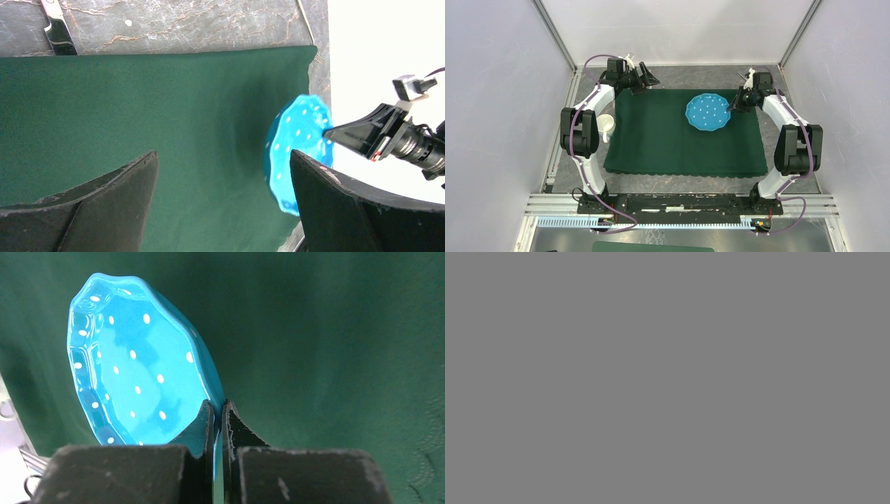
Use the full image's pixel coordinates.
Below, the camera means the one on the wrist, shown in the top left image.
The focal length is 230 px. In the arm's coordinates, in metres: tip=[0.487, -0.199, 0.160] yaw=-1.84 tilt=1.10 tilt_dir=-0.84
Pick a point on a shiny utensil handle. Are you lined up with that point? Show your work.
Shiny utensil handle: at (56, 29)
Spot straight below the gripper: (131, 142)
Gap right in the image ≈ -0.064 m
Gap up in the image ≈ 0.103 m
Image right, in the arm's axes = (cos(yaw), sin(yaw)) = (cos(-1.84), sin(-1.84)) = (-0.266, -0.964)
Image up, in the arm's axes = (-sin(yaw), cos(yaw)) = (0.964, -0.266)
Move = gap right × image right + gap up × image up = -0.064 × (-0.266, -0.964) + 0.103 × (0.964, -0.266) = (0.116, 0.034) m
Target = tip + move = (0.487, -0.199) + (0.116, 0.034) = (0.603, -0.165) m
Distance to move = √(0.116² + 0.034²) = 0.121 m
Lined up (within 0.02 m)? 0.121 ≥ 0.02, so no
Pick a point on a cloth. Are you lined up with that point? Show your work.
Cloth: at (131, 104)
Spot straight below the gripper: (131, 142)
Gap right in the image ≈ -0.002 m
Gap up in the image ≈ 0.040 m
Image right, in the arm's axes = (cos(yaw), sin(yaw)) = (cos(-1.84), sin(-1.84)) = (-0.266, -0.964)
Image up, in the arm's axes = (-sin(yaw), cos(yaw)) = (0.964, -0.266)
Move = gap right × image right + gap up × image up = -0.002 × (-0.266, -0.964) + 0.040 × (0.964, -0.266) = (0.039, -0.009) m
Target = tip + move = (0.487, -0.199) + (0.039, -0.009) = (0.526, -0.208) m
Distance to move = √(0.039² + (-0.009)²) = 0.040 m
Lined up (within 0.02 m)? 0.040 ≥ 0.02, so no
